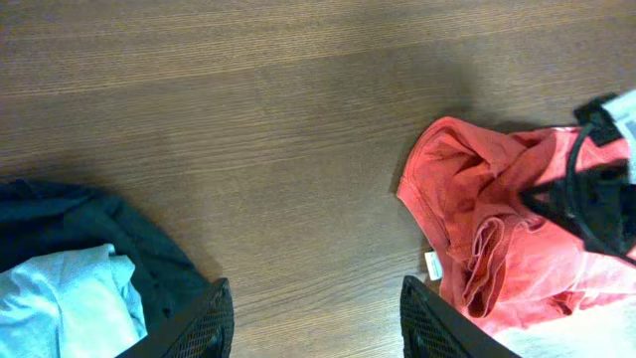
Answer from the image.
**does the gripper need to shift right to line up with the dark garment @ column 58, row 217
Answer yes or no.**
no

**Camera-to-dark garment range? A rough figure will do. Don't use digits.**
twenty-seven centimetres

